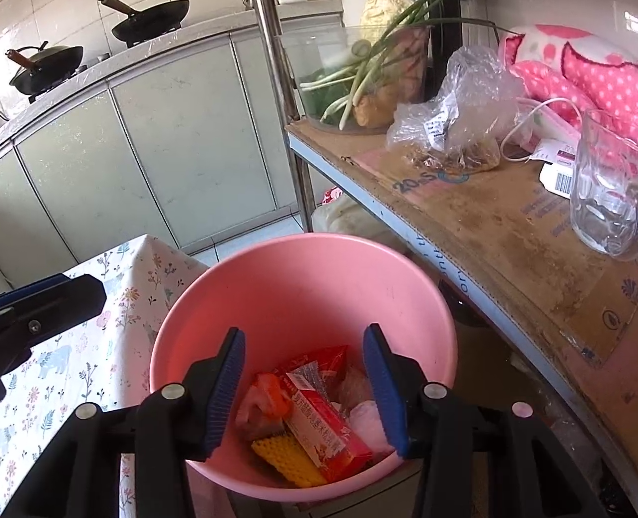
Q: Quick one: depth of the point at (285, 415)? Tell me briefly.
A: Around 29 centimetres.
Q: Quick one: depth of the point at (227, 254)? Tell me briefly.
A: Around 110 centimetres.
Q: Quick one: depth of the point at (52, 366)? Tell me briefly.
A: Around 22 centimetres.
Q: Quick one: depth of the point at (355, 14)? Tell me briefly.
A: Around 74 centimetres.
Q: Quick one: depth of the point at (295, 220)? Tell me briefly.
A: Around 119 centimetres.
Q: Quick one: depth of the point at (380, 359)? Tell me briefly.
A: Around 10 centimetres.
